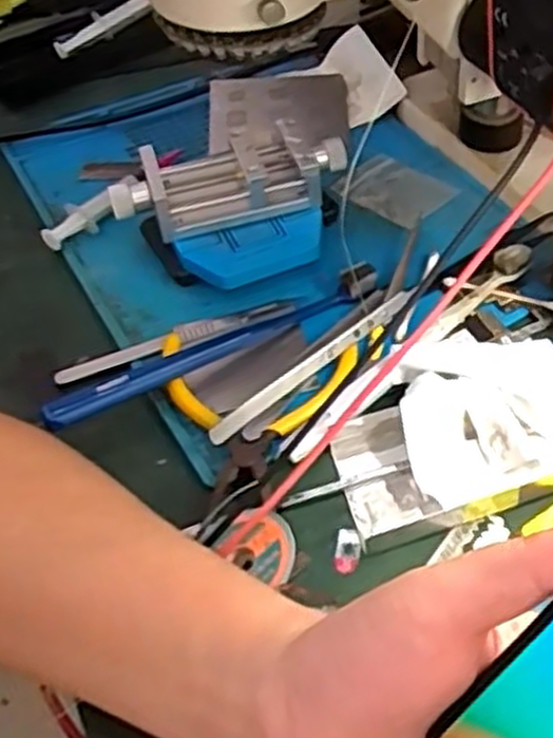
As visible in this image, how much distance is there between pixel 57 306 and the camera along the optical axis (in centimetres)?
51.0

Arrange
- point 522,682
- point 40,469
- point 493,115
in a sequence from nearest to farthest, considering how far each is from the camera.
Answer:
1. point 522,682
2. point 40,469
3. point 493,115

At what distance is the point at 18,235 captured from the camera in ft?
1.832

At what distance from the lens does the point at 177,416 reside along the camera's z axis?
436 millimetres

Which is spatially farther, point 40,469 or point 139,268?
point 139,268

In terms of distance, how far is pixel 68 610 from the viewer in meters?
0.320

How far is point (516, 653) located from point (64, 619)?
0.161 m

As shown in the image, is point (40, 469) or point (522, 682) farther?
point (40, 469)

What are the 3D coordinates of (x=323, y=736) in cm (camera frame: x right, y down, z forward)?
(1.6, 10.3, 25.9)

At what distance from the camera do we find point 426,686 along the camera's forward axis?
0.245 m

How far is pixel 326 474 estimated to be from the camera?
402mm

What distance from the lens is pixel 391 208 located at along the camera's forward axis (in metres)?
0.528

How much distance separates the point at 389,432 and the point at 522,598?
0.594ft

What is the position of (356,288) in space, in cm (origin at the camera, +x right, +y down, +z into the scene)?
(4.7, -4.7, 47.1)

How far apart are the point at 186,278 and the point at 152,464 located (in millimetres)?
121

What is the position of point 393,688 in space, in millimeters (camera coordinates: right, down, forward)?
(35, 88, 246)

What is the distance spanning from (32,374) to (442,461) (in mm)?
225

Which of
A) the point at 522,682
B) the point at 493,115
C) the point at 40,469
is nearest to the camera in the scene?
the point at 522,682

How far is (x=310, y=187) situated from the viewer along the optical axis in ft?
1.644

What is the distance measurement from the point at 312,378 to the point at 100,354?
4.62 inches

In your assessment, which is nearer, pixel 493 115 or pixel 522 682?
pixel 522 682

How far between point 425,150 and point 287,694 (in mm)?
409

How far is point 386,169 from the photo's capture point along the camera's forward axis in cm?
55.5
